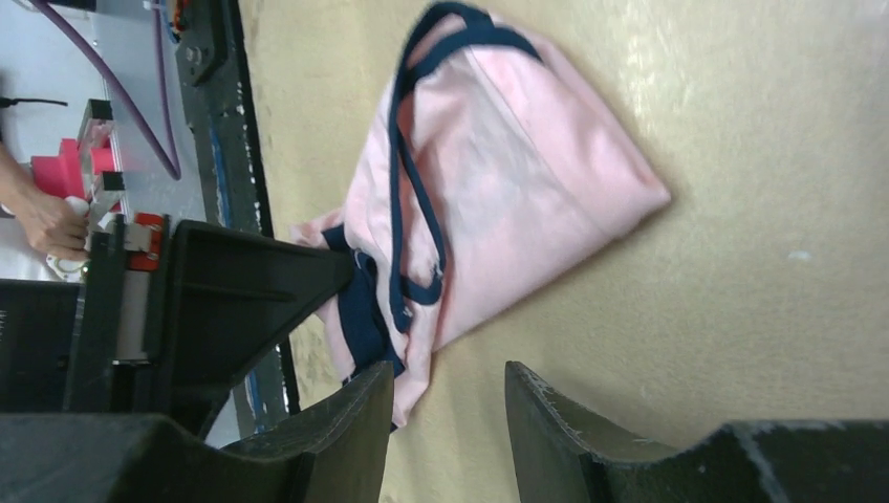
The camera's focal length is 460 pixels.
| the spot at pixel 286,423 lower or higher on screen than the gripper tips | lower |
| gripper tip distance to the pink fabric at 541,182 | 6.6 cm |
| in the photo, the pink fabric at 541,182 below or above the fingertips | above |
